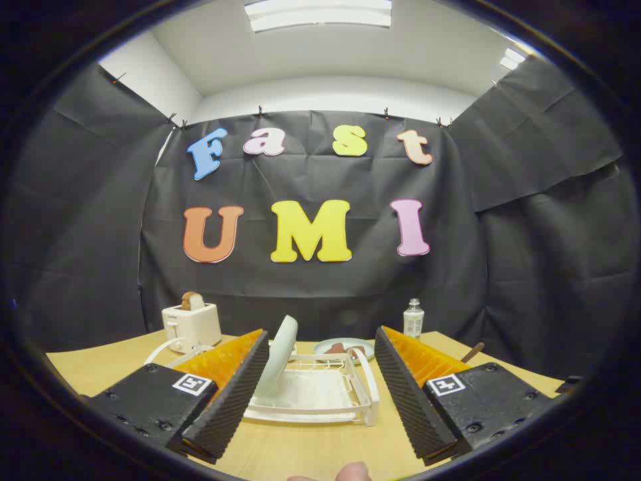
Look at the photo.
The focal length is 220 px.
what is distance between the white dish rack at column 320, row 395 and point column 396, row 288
Looks like 26.6in.
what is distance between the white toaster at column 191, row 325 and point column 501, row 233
Looks like 52.0in.
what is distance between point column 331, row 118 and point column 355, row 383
Looks like 55.8in.
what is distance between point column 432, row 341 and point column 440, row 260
Looks like 18.1in.
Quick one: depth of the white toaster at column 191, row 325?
About 19.6in from the camera.
